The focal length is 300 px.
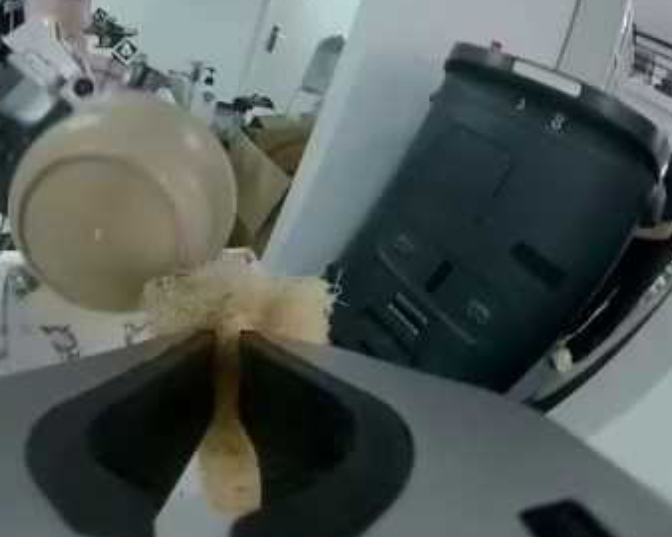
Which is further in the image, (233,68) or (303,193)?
(233,68)

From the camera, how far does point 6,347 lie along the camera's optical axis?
23.2 centimetres

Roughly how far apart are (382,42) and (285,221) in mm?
620

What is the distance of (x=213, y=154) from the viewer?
11.2cm

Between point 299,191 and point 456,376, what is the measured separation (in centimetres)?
65.5

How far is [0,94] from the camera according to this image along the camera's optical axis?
68 millimetres

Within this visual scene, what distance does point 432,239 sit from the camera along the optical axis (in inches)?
28.28

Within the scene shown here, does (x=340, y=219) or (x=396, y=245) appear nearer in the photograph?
(x=396, y=245)

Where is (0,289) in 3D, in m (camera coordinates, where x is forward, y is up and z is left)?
(0.238, -0.061, 0.411)

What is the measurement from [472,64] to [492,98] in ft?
0.26

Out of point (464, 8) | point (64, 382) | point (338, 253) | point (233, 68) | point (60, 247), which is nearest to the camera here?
point (64, 382)

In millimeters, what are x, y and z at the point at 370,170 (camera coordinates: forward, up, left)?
(965, 309, -122)

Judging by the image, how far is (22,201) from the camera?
0.06 m

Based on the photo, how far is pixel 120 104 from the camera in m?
0.09

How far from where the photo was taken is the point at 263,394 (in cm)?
10.4

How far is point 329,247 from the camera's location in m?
1.15

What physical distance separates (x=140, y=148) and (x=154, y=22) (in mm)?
3329

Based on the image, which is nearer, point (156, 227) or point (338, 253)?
point (156, 227)

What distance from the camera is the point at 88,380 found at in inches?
2.41

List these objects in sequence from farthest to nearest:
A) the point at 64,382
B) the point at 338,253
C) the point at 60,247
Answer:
1. the point at 338,253
2. the point at 60,247
3. the point at 64,382

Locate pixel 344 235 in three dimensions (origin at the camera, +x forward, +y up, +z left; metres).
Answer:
(1.143, 0.119, -0.035)

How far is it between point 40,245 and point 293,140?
1.32 meters

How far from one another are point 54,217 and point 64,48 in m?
0.18
